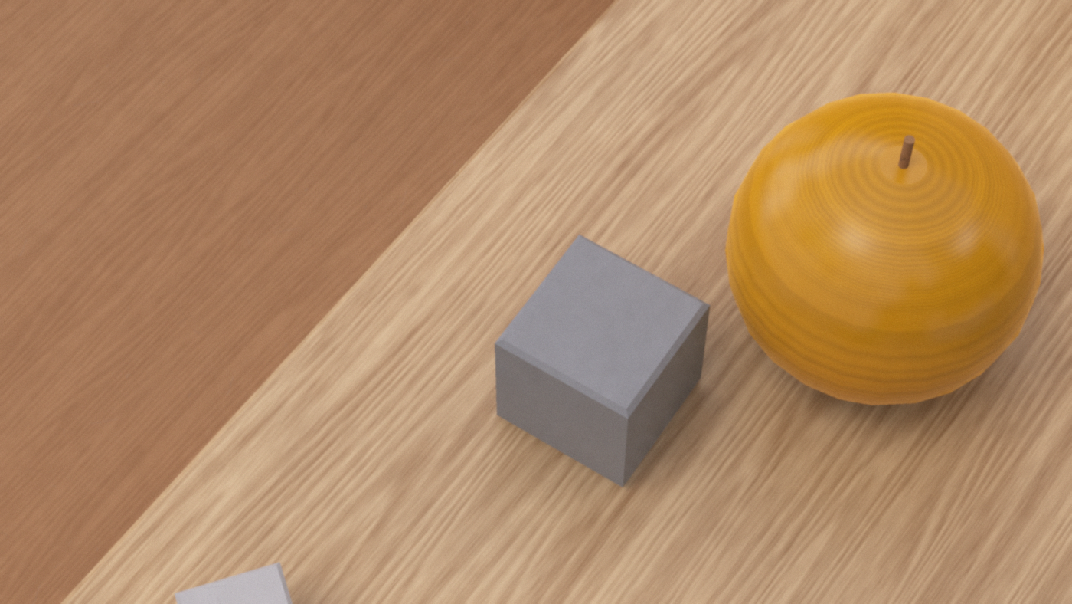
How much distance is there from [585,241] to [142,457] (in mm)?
879

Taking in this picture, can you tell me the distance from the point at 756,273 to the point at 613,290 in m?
0.04

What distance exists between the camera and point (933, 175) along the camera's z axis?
52.3cm

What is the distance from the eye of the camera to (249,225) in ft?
4.85

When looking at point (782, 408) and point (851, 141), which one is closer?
point (851, 141)

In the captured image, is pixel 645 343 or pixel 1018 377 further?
pixel 1018 377

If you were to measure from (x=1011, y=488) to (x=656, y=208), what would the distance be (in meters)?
0.12

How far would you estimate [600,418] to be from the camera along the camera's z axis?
21.12 inches

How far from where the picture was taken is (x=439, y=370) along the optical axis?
578 millimetres

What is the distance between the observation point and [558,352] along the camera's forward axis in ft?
1.76

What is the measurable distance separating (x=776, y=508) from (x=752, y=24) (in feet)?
0.52

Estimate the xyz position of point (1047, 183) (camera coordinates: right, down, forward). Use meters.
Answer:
(0.143, -0.033, 0.611)

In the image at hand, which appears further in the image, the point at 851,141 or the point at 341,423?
the point at 341,423

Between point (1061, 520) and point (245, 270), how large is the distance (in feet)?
3.17

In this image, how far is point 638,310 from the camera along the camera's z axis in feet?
1.78

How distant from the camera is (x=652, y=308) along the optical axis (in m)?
0.54

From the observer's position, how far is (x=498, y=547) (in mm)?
551

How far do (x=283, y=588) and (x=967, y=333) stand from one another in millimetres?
174

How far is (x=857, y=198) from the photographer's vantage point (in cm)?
52.1

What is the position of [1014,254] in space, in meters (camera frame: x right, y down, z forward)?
(0.115, -0.012, 0.527)

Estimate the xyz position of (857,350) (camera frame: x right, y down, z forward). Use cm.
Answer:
(7.7, 1.2, 52.7)
